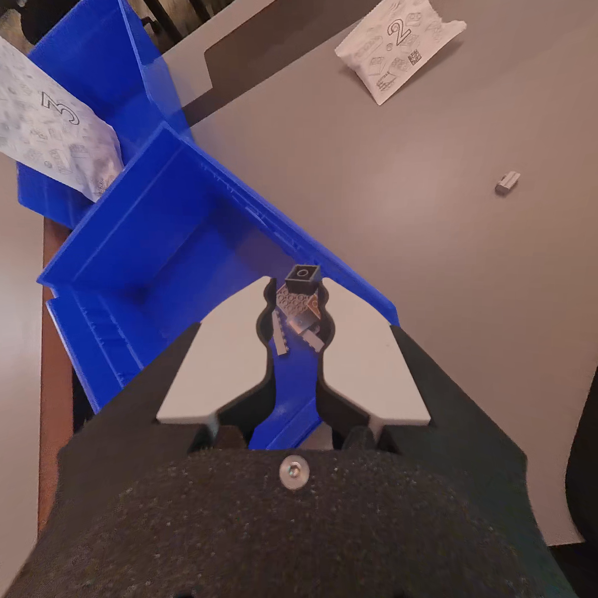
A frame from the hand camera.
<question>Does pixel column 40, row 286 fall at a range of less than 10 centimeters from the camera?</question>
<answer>no</answer>
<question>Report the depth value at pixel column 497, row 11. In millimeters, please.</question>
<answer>266 millimeters</answer>
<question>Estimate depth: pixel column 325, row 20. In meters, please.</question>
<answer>0.342 meters</answer>
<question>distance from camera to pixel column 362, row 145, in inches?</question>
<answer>11.3 inches</answer>
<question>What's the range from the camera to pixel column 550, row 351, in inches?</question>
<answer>7.8 inches</answer>
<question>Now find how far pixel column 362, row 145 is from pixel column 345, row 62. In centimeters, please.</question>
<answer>11.5 centimeters</answer>
